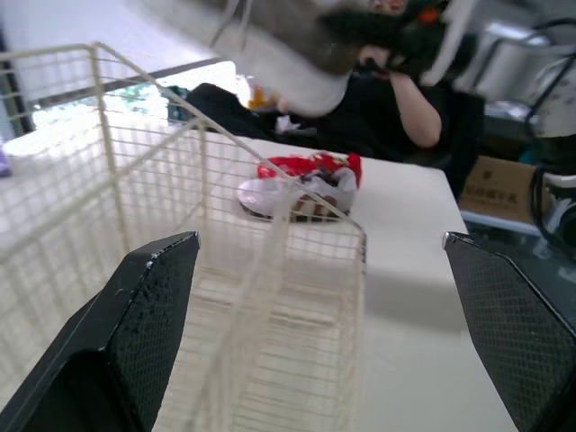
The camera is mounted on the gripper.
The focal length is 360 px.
Seen from the camera, the surface at (469, 239) lies at a depth of 9.1 cm.
Seen from the camera, the surface at (154, 258) lies at a depth of 7.4 cm.
The z-distance from the camera to the surface at (344, 61) is 31.9 cm.
